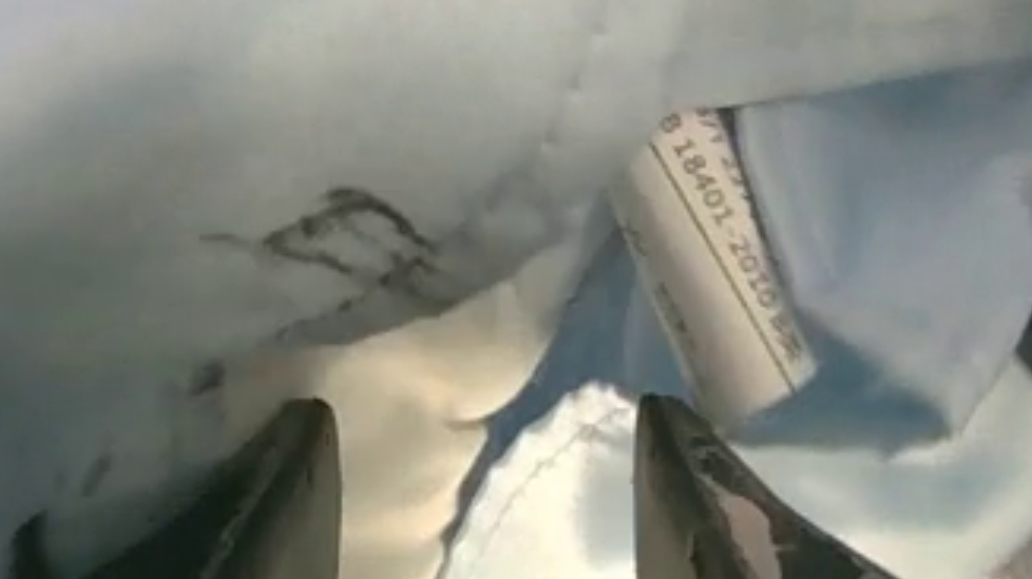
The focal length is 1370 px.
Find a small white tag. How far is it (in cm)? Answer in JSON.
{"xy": [710, 257], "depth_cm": 13.5}
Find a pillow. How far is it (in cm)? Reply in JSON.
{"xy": [409, 479], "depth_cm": 16.8}
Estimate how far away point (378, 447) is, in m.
0.162
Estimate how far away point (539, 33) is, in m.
0.095
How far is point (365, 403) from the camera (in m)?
0.156
